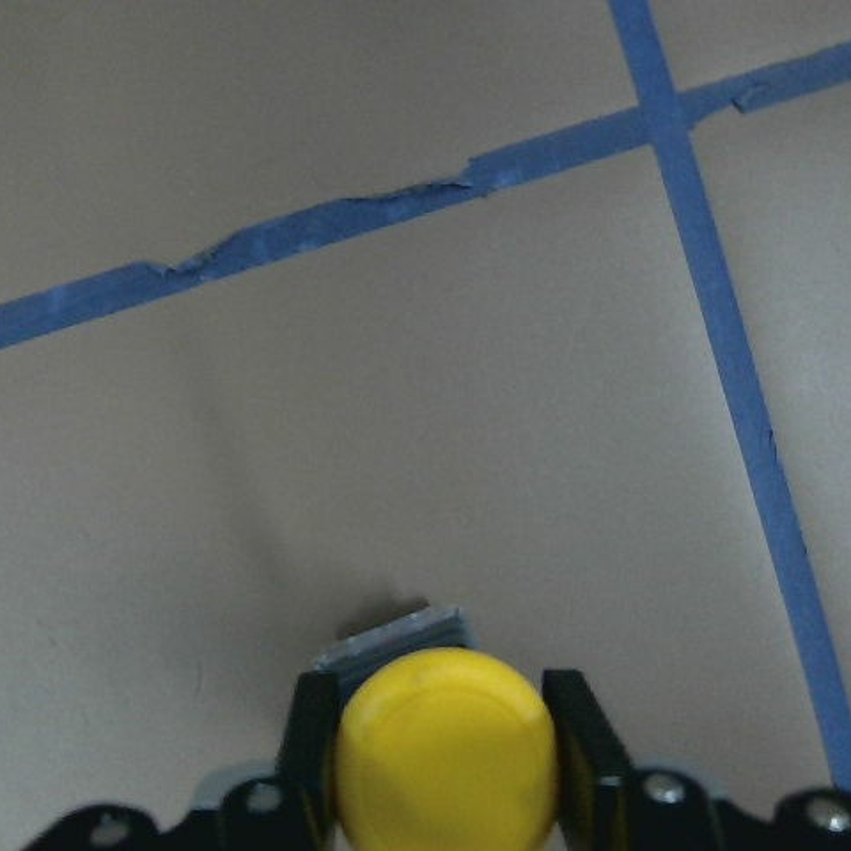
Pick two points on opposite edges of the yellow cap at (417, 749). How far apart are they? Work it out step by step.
Real size ~ 3.6 cm
Endpoints: (337, 749), (554, 749)
Apparent size = 554 - 337 = 217 px
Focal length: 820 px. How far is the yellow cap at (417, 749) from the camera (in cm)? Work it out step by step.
Distance = focal length * real size / apparent size = 820 * 3.6 / 217 = 13.6 cm
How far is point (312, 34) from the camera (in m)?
0.200
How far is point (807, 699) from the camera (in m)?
0.222
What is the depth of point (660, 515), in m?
0.215
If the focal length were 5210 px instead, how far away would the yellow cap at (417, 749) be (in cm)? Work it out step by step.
Distance = focal length * real size / apparent size = 5210 * 3.6 / 217 = 86.4 cm
